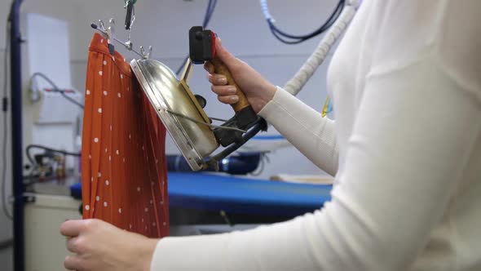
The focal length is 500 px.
Estimate the distance between the camera and the hanging garment at pixel <122, 148>. Report lengths in millimeters. Tell me briefly.
Roughly 918mm from the viewpoint.
Can you tell how far the steam iron at pixel <191, 106> is from the camera? Report lengths in millimeters. Tell me briefly.
I'd estimate 935mm.
checking depth order, the blue ironing board cover at pixel <240, 194> or the metal iron soleplate at pixel <178, 104> nearer the camera? Tell me briefly.
The metal iron soleplate is closer.
How long is the steam iron at pixel <191, 106>, as best you can tell? Report lengths in millimeters. Tell me briefly.
Approximately 226mm.
What's the end-to-end length of the metal iron soleplate at pixel <178, 104>? Report lengths in millimeters. Tell me briefly.
About 219mm, I think.
